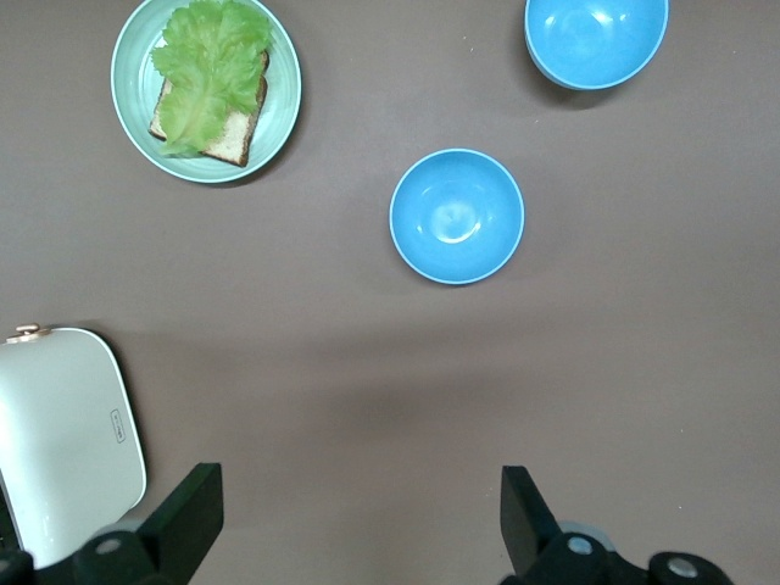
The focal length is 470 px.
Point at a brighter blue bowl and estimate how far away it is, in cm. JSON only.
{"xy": [456, 206], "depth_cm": 50.8}
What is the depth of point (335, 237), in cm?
52.9
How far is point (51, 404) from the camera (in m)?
0.440
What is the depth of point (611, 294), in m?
0.529
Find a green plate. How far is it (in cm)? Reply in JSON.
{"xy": [137, 82], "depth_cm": 50.2}
